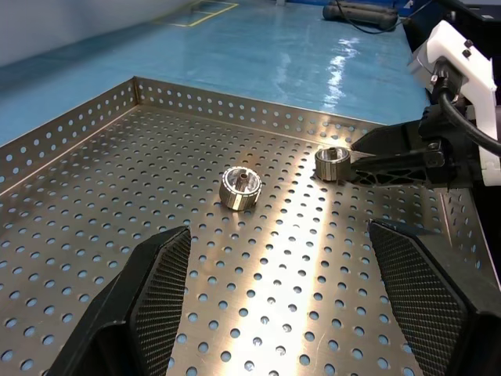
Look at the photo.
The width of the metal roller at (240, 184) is 3 cm.
